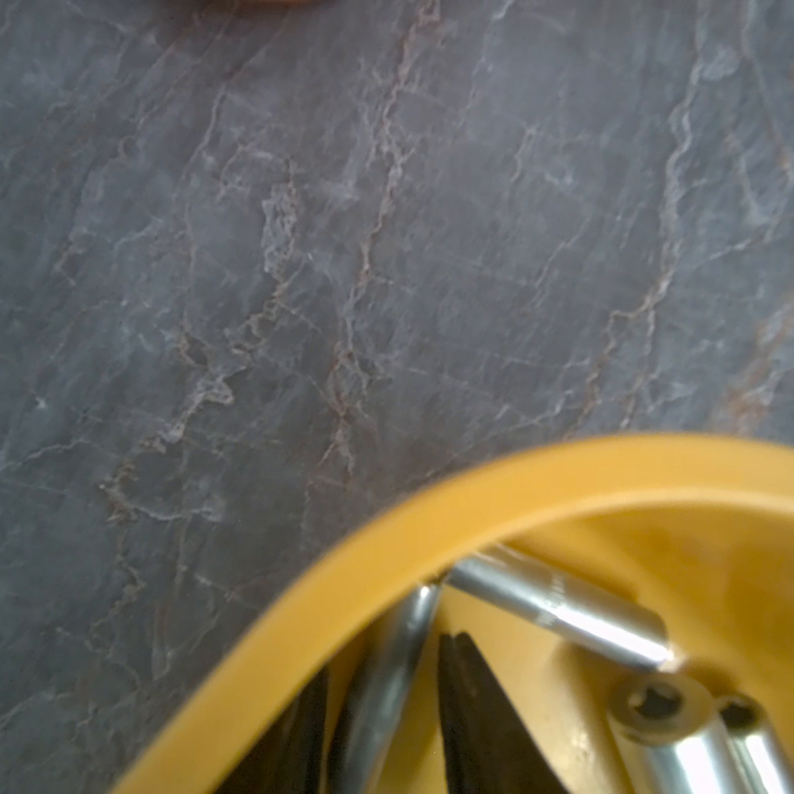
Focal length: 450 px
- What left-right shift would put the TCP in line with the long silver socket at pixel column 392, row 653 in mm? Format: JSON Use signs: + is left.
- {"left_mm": -2}
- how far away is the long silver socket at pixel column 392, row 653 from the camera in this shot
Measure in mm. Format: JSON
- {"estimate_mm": 93}
